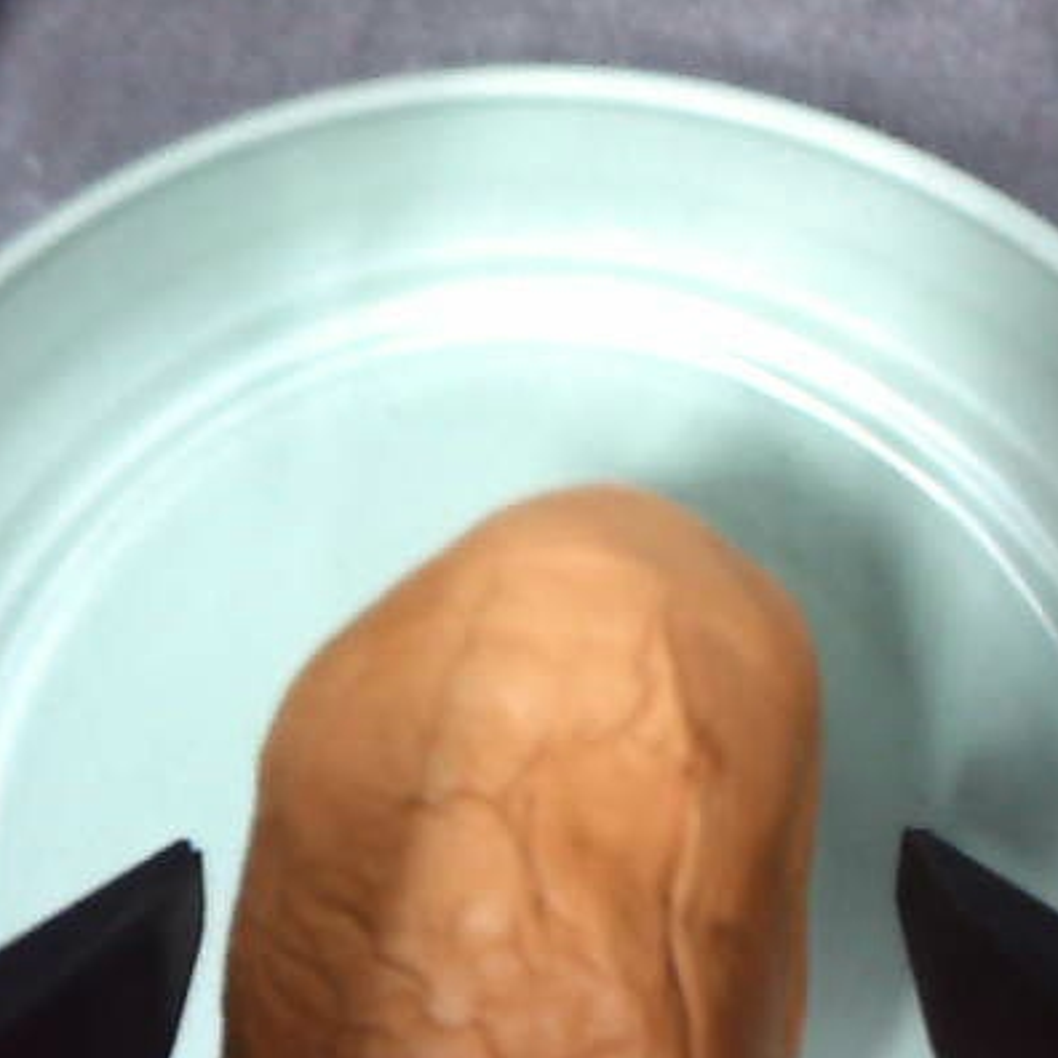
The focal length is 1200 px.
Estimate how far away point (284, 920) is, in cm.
9.9
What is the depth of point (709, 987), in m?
0.092
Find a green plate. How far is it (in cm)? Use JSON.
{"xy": [364, 316], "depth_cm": 15.6}
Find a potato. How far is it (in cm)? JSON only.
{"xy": [519, 957], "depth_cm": 9.2}
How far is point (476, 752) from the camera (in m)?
0.097
